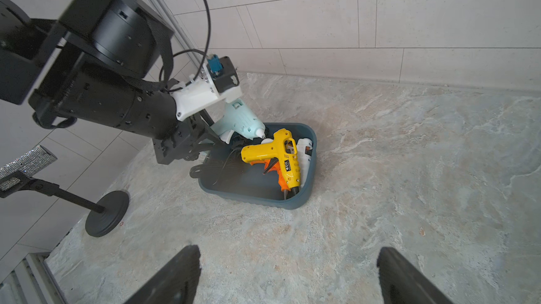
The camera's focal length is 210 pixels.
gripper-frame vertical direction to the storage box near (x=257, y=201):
down
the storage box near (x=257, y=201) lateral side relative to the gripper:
left
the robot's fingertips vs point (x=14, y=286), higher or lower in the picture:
higher
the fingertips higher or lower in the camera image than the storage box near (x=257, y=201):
lower
